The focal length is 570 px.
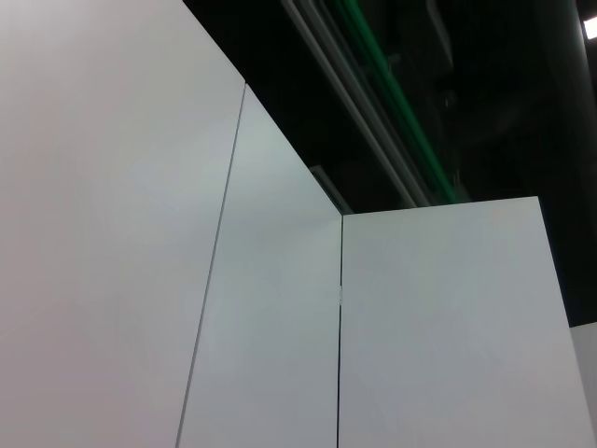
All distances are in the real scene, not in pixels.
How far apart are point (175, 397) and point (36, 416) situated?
173 millimetres

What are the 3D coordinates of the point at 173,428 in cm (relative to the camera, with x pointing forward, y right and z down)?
(58.1, -12.1, 20.5)

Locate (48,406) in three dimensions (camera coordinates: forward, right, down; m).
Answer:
(0.455, -0.193, 0.143)

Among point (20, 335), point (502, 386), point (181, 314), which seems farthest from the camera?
point (502, 386)

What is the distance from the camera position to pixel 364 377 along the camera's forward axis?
1038 millimetres

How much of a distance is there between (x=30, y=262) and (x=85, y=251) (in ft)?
0.199

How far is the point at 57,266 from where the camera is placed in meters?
0.477

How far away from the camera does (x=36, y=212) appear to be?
466 millimetres

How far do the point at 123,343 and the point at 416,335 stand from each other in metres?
0.668

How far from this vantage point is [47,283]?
1.524 feet

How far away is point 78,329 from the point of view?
0.489 m

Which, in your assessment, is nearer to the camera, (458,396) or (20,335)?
(20,335)

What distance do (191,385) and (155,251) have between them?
0.502 feet

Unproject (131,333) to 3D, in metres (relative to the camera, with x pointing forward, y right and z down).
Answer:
(0.548, -0.155, 0.103)

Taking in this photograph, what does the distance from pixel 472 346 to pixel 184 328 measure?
0.607 meters

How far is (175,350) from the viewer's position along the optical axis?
610 millimetres

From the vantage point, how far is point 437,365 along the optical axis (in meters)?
1.023

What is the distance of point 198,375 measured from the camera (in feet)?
2.088

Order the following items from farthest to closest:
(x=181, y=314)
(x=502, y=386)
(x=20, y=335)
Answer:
(x=502, y=386), (x=181, y=314), (x=20, y=335)

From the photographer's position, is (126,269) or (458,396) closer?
(126,269)

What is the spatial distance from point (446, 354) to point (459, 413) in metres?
0.112

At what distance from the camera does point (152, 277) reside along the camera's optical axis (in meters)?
0.593
